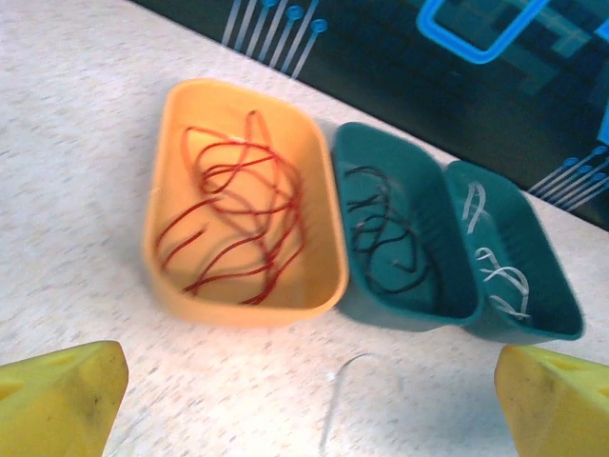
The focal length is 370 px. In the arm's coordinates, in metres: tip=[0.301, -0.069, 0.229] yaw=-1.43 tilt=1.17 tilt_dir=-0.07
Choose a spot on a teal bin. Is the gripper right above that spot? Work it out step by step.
Teal bin: pixel (413, 278)
Spot straight below the gripper: (164, 450)
Offset right in the image ≈ 0.239 m
Offset up in the image ≈ 0.190 m
Image right, in the arm's axes = (cos(yaw), sin(yaw)) = (cos(-1.43), sin(-1.43)) = (0.140, -0.990)
Image up, in the arm's axes = (-sin(yaw), cos(yaw)) = (0.990, 0.140)
Move = offset right × image right + offset up × image up = 0.239 × (0.140, -0.990) + 0.190 × (0.990, 0.140) = (0.222, -0.210) m
New position = tip + move = (0.301, -0.069) + (0.222, -0.210) = (0.523, -0.279) m
Length of the move = √(0.222² + (-0.210)²) = 0.306 m
Lined up (within 0.02 m)? 0.306 ≥ 0.02, so no
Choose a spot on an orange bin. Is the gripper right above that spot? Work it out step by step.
Orange bin: pixel (311, 285)
Spot straight below the gripper: (164, 450)
Offset right in the image ≈ 0.098 m
Offset up in the image ≈ 0.140 m
Image right, in the arm's axes = (cos(yaw), sin(yaw)) = (cos(-1.43), sin(-1.43)) = (0.140, -0.990)
Image up, in the arm's axes = (-sin(yaw), cos(yaw)) = (0.990, 0.140)
Move = offset right × image right + offset up × image up = 0.098 × (0.140, -0.990) + 0.140 × (0.990, 0.140) = (0.152, -0.077) m
New position = tip + move = (0.301, -0.069) + (0.152, -0.077) = (0.453, -0.146) m
Length of the move = √(0.152² + (-0.077)²) = 0.170 m
Lined up (within 0.02 m)? 0.170 ≥ 0.02, so no
